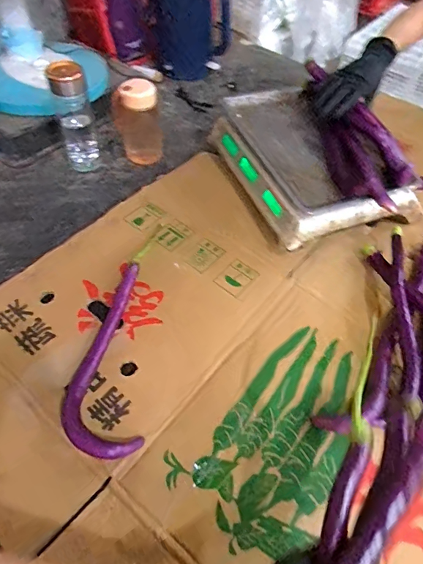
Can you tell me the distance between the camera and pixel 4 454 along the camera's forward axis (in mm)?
520

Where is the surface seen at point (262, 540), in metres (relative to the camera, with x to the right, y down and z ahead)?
(0.056, 0.280, 0.464)

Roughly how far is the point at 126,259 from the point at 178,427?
277 millimetres

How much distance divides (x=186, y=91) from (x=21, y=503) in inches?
37.46

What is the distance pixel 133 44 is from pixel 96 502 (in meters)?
1.002

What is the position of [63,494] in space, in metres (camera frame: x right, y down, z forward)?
(-0.168, 0.241, 0.493)

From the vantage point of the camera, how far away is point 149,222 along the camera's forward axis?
0.728 m

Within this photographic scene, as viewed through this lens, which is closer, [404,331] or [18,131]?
[404,331]

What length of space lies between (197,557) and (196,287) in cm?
34.8

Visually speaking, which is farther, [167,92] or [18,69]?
[167,92]

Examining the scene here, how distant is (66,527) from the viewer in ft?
1.539

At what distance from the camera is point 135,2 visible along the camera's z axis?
0.954m

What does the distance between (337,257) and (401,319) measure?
6.37 inches

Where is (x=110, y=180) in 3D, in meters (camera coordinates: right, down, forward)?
(-0.204, -0.209, 0.843)

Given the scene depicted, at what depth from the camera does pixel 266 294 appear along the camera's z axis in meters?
0.654

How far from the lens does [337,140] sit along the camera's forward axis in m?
0.701

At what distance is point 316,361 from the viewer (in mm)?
585

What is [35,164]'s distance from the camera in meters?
0.859

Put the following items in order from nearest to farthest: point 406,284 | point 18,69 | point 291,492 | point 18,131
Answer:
point 291,492
point 406,284
point 18,131
point 18,69

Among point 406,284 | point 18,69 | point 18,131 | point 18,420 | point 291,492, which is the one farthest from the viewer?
point 18,69

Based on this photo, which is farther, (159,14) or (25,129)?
(159,14)

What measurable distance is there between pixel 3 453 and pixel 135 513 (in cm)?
17.7

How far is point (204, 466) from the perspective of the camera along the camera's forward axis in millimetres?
510
